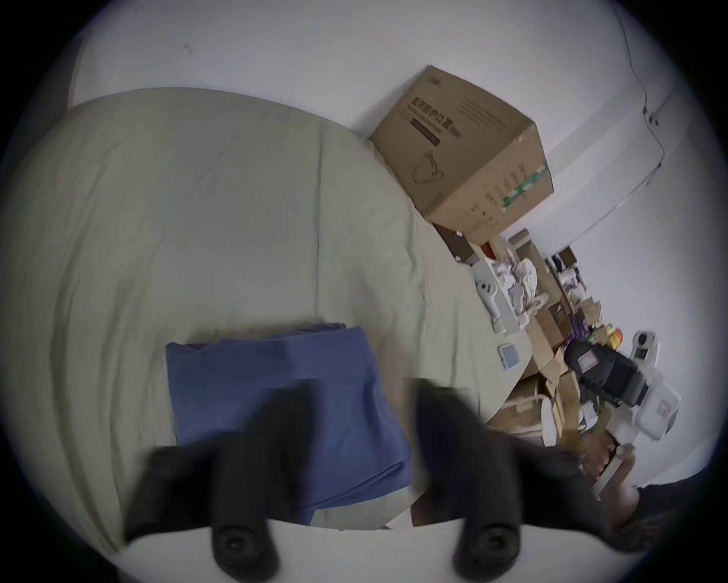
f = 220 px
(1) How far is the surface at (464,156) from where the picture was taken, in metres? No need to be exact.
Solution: Somewhere near 0.55 metres.
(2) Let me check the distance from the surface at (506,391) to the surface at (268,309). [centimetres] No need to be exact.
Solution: About 60 centimetres, straight-line.
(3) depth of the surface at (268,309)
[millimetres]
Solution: 235 millimetres.
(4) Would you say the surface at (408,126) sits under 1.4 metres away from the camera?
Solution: yes
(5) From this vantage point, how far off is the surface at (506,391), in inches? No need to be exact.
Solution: About 18 inches.
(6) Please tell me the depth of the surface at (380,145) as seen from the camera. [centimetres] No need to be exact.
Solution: About 84 centimetres.
